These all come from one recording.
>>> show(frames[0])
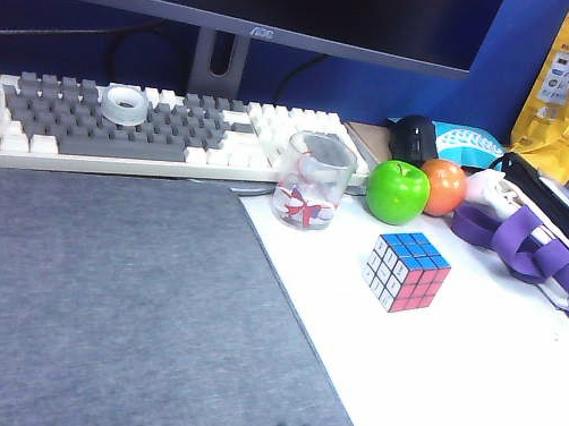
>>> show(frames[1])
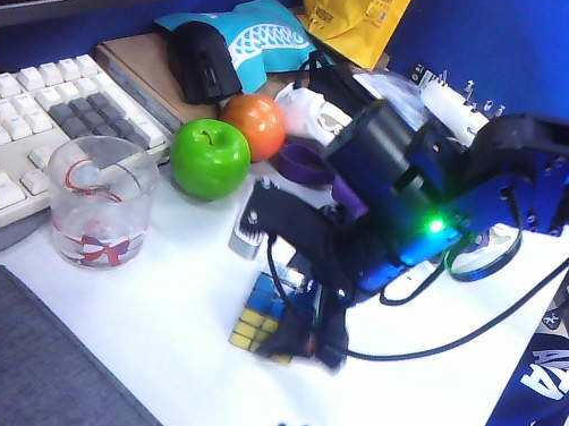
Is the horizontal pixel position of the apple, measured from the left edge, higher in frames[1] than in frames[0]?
No.
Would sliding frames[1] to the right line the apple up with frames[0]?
Yes.
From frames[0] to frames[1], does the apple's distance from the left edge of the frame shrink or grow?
Shrink.
